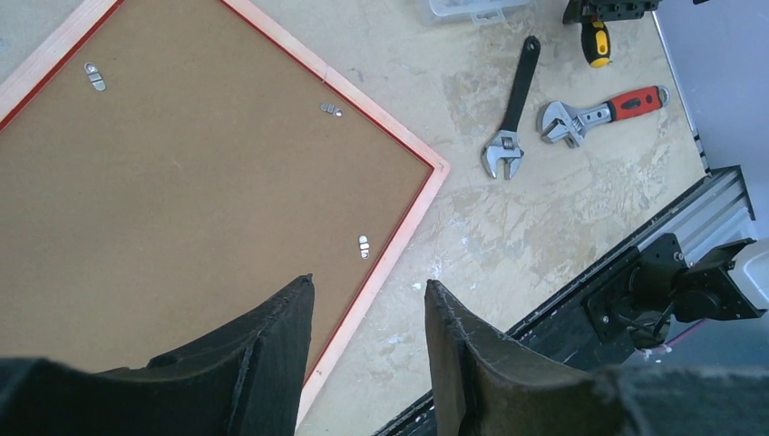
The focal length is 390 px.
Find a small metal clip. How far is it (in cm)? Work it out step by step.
Position in the image: (94, 76)
Endpoints: (88, 63), (101, 90)
Apparent span = √((101 - 88)² + (90 - 63)²) = 30 px
Real span ≈ 2.4 cm
Depth = focal length × real span / apparent span = 390 × 2.4 / 30 = 31.2 cm
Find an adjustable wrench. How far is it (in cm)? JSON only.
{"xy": [567, 122], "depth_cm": 48.4}
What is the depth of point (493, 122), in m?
0.46
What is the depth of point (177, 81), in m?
0.34
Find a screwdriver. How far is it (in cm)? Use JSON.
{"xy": [597, 45], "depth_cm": 46.8}
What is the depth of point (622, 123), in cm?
54.4
